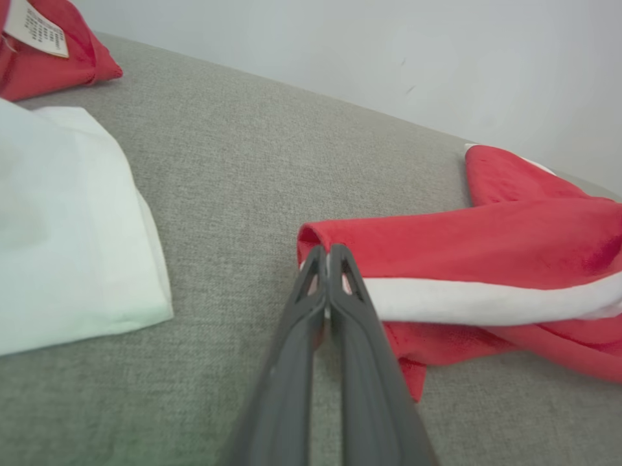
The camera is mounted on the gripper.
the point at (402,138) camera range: 29.1 centimeters
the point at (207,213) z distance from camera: 14.6 centimeters
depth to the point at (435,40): 48.6 centimeters
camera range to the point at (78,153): 12.4 centimeters
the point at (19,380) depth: 8.5 centimeters
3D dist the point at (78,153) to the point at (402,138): 24.9 centimeters
